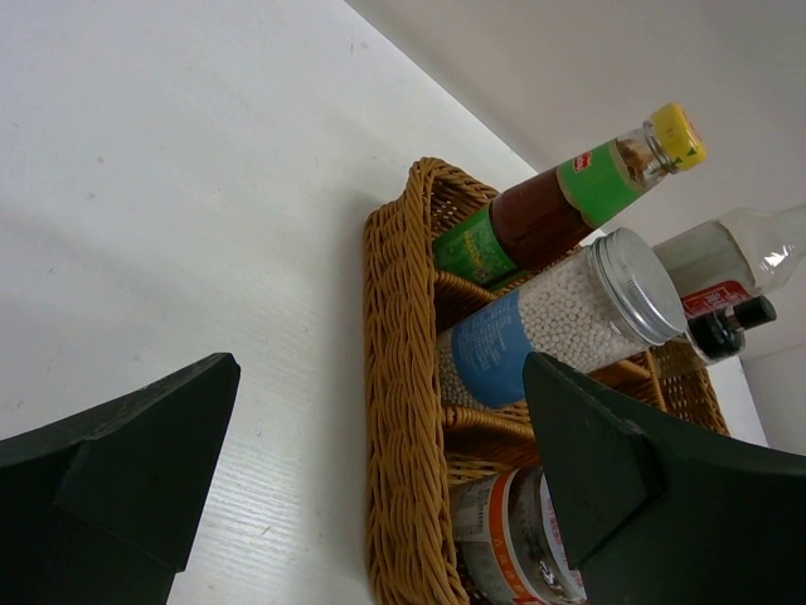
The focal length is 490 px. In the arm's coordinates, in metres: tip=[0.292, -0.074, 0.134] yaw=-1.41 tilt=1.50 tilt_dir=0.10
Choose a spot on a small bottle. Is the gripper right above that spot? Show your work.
Small bottle: at (544, 214)
Spot straight below the gripper: (217, 462)
Gap right in the image ≈ 0.109 m
Gap up in the image ≈ 0.127 m
Image right, in the arm's axes = (cos(yaw), sin(yaw)) = (cos(-1.41), sin(-1.41)) = (0.160, -0.987)
Image up, in the arm's axes = (-sin(yaw), cos(yaw)) = (0.987, 0.160)
Move = gap right · image right + gap up · image up = 0.109 · (0.160, -0.987) + 0.127 · (0.987, 0.160) = (0.143, -0.087) m
Target = tip + move = (0.292, -0.074) + (0.143, -0.087) = (0.435, -0.161) m
Length of the move = √(0.143² + (-0.087)²) = 0.167 m
Lined up (within 0.02 m)? 0.167 ≥ 0.02, so no
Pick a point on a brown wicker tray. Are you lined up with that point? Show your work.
Brown wicker tray: at (430, 448)
Spot straight below the gripper: (217, 462)
Gap right in the image ≈ 0.075 m
Gap up in the image ≈ 0.006 m
Image right, in the arm's axes = (cos(yaw), sin(yaw)) = (cos(-1.41), sin(-1.41)) = (0.160, -0.987)
Image up, in the arm's axes = (-sin(yaw), cos(yaw)) = (0.987, 0.160)
Move = gap right · image right + gap up · image up = 0.075 · (0.160, -0.987) + 0.006 · (0.987, 0.160) = (0.018, -0.073) m
Target = tip + move = (0.292, -0.074) + (0.018, -0.073) = (0.310, -0.147) m
Length of the move = √(0.018² + (-0.073)²) = 0.075 m
Lined up (within 0.02 m)? 0.075 ≥ 0.02, so no
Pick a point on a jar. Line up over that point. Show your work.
Jar: at (606, 305)
Spot straight below the gripper: (217, 462)
Gap right in the image ≈ 0.110 m
Gap up in the image ≈ 0.056 m
Image right, in the arm's axes = (cos(yaw), sin(yaw)) = (cos(-1.41), sin(-1.41)) = (0.160, -0.987)
Image up, in the arm's axes = (-sin(yaw), cos(yaw)) = (0.987, 0.160)
Move = gap right · image right + gap up · image up = 0.110 · (0.160, -0.987) + 0.056 · (0.987, 0.160) = (0.073, -0.100) m
Target = tip + move = (0.292, -0.074) + (0.073, -0.100) = (0.365, -0.174) m
Length of the move = √(0.073² + (-0.100)²) = 0.124 m
Lined up already (within 0.02 m)? 0.124 ≥ 0.02, so no
